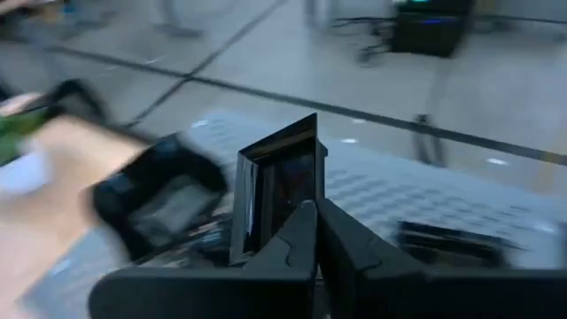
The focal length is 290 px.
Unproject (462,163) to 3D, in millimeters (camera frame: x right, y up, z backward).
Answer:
(874, -9, -1407)

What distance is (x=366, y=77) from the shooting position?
1990 millimetres

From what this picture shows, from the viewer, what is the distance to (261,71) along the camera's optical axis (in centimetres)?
223.8

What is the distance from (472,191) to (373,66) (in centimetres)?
205.8

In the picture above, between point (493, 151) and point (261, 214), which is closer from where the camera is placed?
point (261, 214)

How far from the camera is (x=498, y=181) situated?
51.67 inches

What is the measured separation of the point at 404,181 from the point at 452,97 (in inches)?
71.32

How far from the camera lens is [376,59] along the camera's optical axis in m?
2.12

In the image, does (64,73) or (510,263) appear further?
(64,73)

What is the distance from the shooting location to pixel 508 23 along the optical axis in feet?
7.21

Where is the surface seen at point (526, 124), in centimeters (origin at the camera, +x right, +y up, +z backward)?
(129.1, 19.9, -151.6)

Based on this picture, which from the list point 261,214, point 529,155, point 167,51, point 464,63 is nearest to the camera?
point 261,214

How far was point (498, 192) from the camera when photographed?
20.9 cm

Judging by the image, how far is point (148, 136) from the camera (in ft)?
1.75

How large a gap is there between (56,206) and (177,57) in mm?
2448

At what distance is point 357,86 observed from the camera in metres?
1.93

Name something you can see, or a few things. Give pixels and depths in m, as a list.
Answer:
- square plate [282,190]: 0.141 m

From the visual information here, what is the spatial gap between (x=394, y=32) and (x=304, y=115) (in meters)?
0.98
